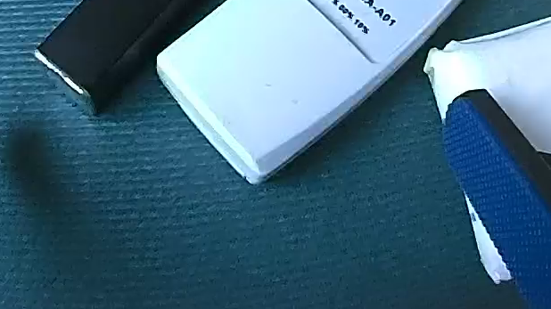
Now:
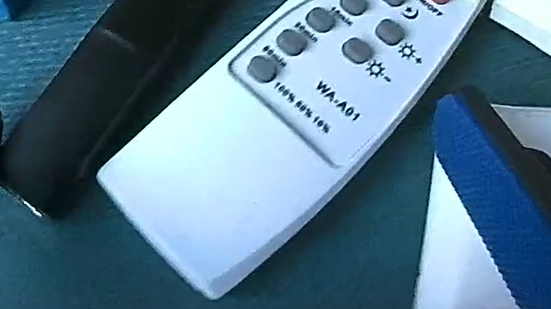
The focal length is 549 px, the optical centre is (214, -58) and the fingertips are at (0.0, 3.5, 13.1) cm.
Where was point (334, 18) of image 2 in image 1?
out of view
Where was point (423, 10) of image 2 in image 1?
out of view
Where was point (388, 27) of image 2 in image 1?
out of view
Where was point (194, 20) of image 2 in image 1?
out of view
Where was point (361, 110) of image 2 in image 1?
[397, 18]
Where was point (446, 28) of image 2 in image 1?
out of view
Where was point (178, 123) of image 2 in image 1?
[233, 16]
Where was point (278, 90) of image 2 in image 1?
out of view
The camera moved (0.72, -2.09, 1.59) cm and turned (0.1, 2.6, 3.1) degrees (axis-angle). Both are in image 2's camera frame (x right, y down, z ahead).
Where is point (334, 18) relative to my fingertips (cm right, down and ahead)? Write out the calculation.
Match in image 1: out of view, so can't triangulate
Depth by eye ≈ 12.8 cm
Right of the camera = (x - centre x) * depth / focal length = (334 - 214) * 12.8 / 549 = 2.8 cm
Down from the camera = (y - centre y) * depth / focal length = (18 - (-58)) * 12.8 / 549 = 1.8 cm
From the fingertips = (right, down, depth) - fingertips = (2.8, 1.8, 12.8) - (0.0, 3.5, 13.1) = (2.8, -1.7, -0.3) cm
Would the fingertips close on that exact spot? maybe
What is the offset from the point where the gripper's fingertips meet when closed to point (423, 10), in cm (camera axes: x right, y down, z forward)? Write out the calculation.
Match in image 1: out of view, so can't triangulate
Depth by eye ≈ 13.1 cm
Right of the camera ≈ 5.3 cm
Down from the camera ≈ 1.7 cm
From the fingertips = (right, down, depth) - fingertips = (5.3, 1.7, 13.1) - (0.0, 3.5, 13.1) = (5.3, -1.8, 0.0) cm
Would the fingertips close on that exact spot? no
